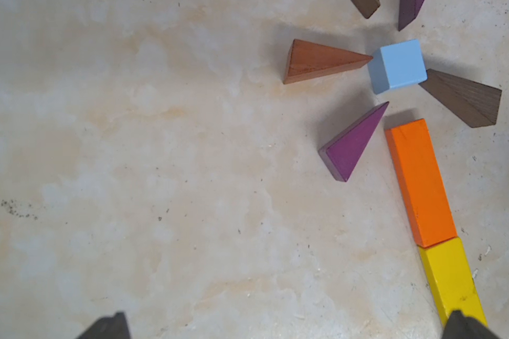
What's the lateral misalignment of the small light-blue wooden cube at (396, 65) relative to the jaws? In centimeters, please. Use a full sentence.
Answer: In the left-right direction, the small light-blue wooden cube at (396, 65) is displaced from the claw by 8.7 centimeters to the right.
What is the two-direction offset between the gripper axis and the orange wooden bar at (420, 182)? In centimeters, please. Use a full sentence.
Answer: The sideways and vertical offset from the gripper's axis to the orange wooden bar at (420, 182) is 10.9 centimeters to the right and 6.6 centimeters down.
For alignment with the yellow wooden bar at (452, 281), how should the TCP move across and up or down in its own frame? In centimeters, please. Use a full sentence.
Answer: The in-plane displacement from the gripper axis to the yellow wooden bar at (452, 281) amounts to 13.2 centimeters to the right and 12.8 centimeters down.
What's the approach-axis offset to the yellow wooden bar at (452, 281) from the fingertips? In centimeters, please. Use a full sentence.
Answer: Only counting the approach direction, the yellow wooden bar at (452, 281) is forward of the fingertip plane by 12.7 centimeters.
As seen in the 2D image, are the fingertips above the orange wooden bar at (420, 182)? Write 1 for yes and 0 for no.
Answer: 0.
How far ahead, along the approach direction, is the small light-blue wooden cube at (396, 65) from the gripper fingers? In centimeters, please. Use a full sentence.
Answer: Looking down the gripper's axis, the fingertips are behind the small light-blue wooden cube at (396, 65) by 18.3 centimeters.
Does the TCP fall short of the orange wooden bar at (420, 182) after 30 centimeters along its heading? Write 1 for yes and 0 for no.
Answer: 0
